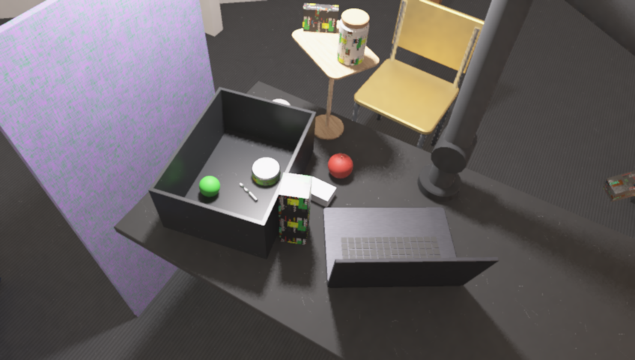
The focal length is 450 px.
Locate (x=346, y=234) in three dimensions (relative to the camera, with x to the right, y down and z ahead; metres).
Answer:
(0.079, 0.148, 1.217)

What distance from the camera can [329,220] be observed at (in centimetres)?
124.0

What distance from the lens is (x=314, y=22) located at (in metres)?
1.235

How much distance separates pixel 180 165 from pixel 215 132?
202 mm

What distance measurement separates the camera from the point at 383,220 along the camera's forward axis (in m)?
1.250

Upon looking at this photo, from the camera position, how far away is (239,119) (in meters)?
1.389

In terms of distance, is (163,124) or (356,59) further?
(163,124)

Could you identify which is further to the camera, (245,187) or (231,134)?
(231,134)

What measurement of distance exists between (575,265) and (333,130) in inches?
31.30

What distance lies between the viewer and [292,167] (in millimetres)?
1167

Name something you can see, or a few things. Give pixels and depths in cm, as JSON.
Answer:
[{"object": "ball", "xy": [209, 186], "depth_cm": 123.7}, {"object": "laptop", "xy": [394, 242], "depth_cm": 120.9}, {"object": "box", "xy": [320, 18], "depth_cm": 122.5}]

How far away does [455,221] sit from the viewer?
1.275 m

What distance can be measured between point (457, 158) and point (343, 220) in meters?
0.347

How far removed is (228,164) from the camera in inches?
53.33

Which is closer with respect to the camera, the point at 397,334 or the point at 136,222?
the point at 397,334

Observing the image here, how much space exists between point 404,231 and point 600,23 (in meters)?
0.663

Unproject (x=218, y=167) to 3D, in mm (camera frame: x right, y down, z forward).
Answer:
(-299, -37, 1346)

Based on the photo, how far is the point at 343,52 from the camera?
1148 millimetres
